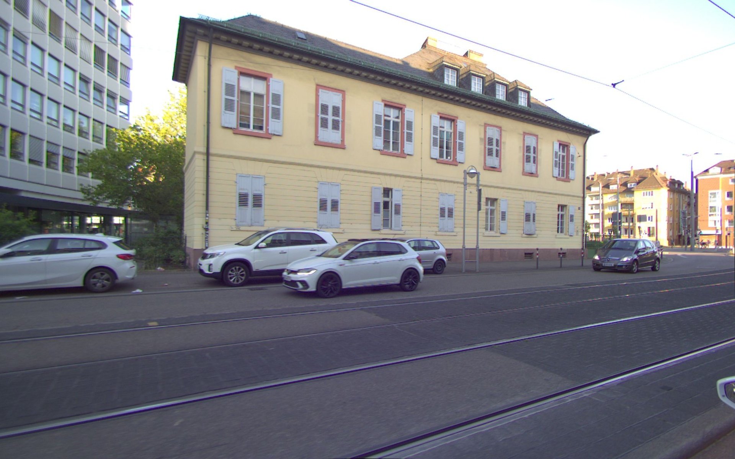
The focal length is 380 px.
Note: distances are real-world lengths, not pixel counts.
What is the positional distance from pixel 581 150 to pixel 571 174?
220 cm

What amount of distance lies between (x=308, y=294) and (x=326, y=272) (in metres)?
0.71

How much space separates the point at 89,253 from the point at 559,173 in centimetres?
2679

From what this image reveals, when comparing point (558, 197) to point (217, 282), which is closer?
point (217, 282)

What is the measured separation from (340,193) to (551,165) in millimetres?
15886

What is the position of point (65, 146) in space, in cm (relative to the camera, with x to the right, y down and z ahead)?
(-2476, -672, 3061)

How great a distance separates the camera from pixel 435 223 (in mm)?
20454

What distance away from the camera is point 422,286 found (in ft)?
36.3

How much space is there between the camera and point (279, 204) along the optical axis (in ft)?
52.8

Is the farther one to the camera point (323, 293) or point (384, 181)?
point (384, 181)

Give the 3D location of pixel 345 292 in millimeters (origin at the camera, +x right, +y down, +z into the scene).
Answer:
(-637, 1492, 9664)

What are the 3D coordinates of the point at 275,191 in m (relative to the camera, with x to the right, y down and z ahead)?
(-4.05, -1.65, 16.03)

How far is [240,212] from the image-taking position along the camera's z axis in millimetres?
15290

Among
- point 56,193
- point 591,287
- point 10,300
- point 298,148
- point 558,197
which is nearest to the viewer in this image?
point 10,300

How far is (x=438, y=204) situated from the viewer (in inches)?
808

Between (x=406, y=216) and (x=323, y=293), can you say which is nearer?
(x=323, y=293)

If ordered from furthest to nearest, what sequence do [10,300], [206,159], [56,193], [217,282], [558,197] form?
[56,193], [558,197], [206,159], [217,282], [10,300]

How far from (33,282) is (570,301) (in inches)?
492

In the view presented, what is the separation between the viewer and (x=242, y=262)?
1136 centimetres

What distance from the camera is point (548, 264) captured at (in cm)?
1931

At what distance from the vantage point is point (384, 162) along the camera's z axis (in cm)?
1877

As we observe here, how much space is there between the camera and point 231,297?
8997 mm

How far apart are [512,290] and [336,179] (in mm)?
10081
